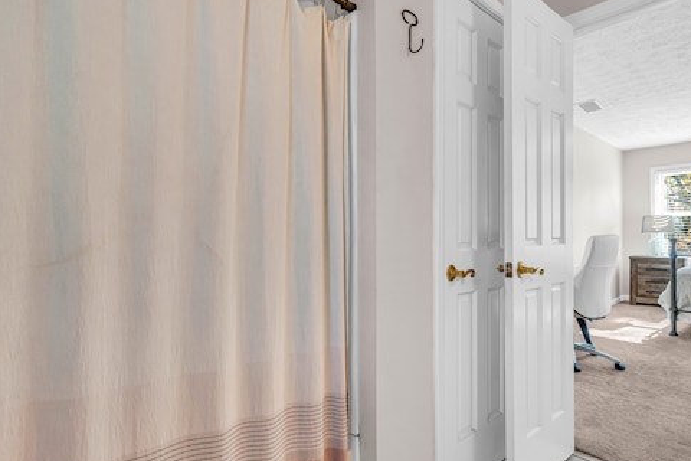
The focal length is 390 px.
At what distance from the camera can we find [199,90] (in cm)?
101

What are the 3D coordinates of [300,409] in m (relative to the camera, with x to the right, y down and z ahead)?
(-0.14, 0.56, 1.17)

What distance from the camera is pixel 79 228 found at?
0.81m

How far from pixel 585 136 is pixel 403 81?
18.9ft

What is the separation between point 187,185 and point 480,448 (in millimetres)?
1674

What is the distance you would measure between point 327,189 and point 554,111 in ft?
4.17

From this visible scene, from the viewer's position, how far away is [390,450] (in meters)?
1.31

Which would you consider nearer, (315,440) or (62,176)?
(62,176)

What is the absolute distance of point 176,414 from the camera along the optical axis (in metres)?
0.92

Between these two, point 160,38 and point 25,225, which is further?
point 160,38

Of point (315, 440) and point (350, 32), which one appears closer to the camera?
point (315, 440)

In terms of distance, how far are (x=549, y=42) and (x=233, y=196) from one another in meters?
1.65

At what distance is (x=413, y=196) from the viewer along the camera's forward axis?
146cm

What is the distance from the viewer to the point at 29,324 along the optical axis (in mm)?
735

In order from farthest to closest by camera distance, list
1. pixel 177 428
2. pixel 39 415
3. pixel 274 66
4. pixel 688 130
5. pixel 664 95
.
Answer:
pixel 688 130, pixel 664 95, pixel 274 66, pixel 177 428, pixel 39 415

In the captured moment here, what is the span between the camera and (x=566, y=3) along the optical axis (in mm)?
2123

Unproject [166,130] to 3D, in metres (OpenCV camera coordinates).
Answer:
(-0.44, -0.24, 0.94)

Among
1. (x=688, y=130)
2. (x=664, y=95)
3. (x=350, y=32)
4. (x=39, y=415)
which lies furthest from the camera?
(x=688, y=130)

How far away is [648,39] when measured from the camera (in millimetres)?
3459

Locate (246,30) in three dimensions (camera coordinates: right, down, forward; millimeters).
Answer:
(-282, -556, 1117)

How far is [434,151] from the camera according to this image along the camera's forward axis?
155 cm

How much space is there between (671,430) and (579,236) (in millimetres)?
3993

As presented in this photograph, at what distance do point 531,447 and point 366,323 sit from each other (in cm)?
100
